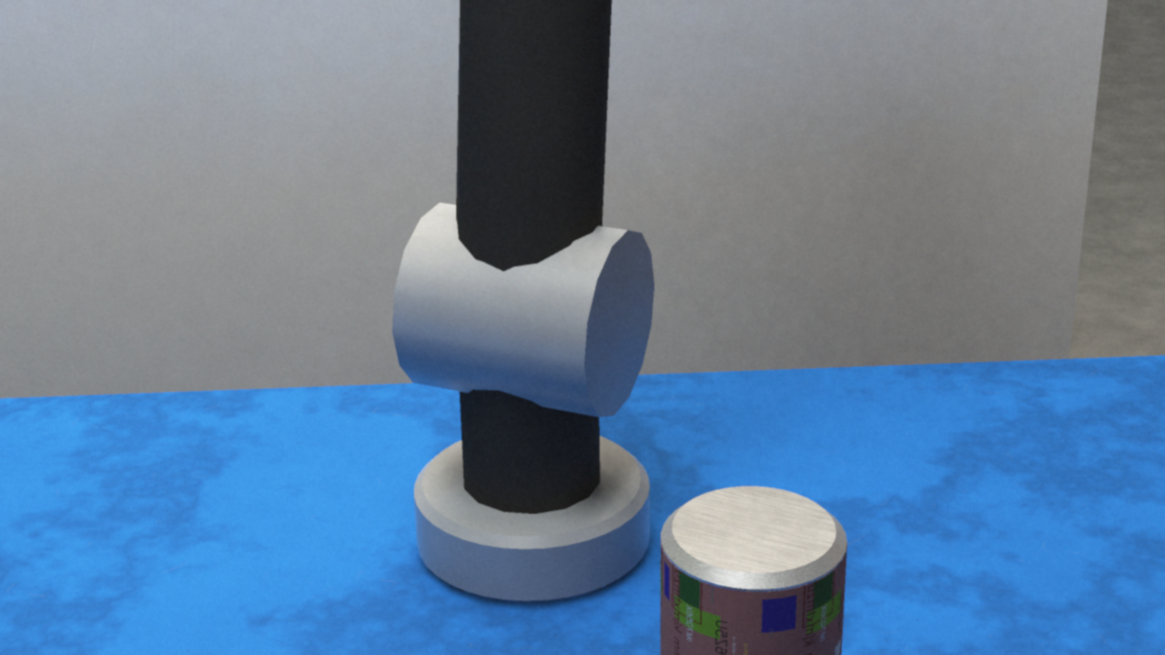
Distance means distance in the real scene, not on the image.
The straight-line distance between the spot at pixel (363,288) and the spot at pixel (99,589) is 0.490 metres.
The distance from the camera to the spot at pixel (471,579) is 0.853 metres.
Between the spot at pixel (99,589) and the spot at pixel (821,531), the more distant from the lens is the spot at pixel (99,589).
As far as I can tell, the spot at pixel (476,518) is 0.854 metres from the camera.
